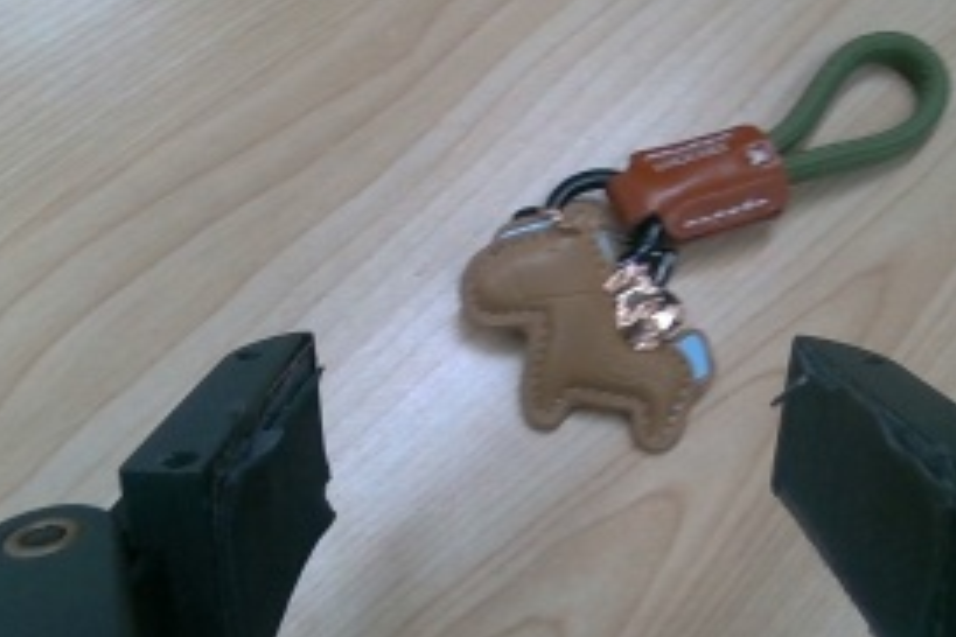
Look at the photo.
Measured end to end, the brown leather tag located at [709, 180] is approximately 3.9 centimeters.
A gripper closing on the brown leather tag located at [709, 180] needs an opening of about 2.2 centimeters.
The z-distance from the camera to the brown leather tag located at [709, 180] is 17.0 centimeters.
